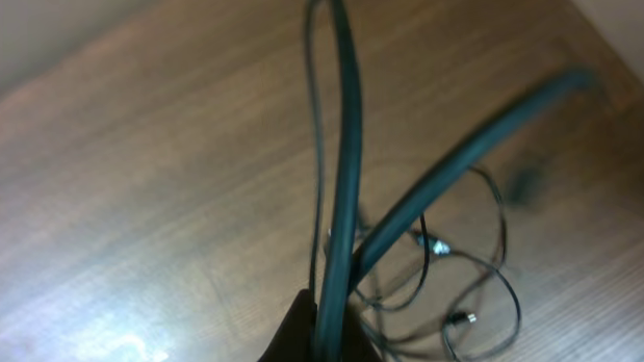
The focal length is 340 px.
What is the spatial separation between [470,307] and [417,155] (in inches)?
6.25

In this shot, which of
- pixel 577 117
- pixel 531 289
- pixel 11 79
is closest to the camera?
pixel 531 289

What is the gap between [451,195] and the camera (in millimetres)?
344

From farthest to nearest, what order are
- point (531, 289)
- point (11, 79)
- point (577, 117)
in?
point (11, 79), point (577, 117), point (531, 289)

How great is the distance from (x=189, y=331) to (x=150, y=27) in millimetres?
342

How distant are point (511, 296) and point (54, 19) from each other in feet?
1.817

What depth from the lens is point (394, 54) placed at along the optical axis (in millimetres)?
369

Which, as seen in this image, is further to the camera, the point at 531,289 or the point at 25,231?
the point at 25,231

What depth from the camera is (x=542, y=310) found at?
0.323 m

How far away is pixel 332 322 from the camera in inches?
2.74

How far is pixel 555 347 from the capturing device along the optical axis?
1.043 ft

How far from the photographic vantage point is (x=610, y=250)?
12.88 inches

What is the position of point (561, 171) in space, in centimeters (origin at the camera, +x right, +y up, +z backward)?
(24.4, 1.0, -34.1)

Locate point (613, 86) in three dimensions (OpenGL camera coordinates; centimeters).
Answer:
(30.6, 9.9, -35.1)

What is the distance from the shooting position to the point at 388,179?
35.0 cm

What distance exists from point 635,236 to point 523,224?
0.348ft

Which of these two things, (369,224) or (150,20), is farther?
(150,20)

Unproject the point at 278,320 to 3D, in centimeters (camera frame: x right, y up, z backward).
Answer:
(-4.4, -14.0, -33.6)

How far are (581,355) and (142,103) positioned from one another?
0.518 metres

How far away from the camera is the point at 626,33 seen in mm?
341

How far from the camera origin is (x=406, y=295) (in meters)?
0.333

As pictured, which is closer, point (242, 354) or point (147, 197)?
point (242, 354)

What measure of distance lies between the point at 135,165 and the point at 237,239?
141mm
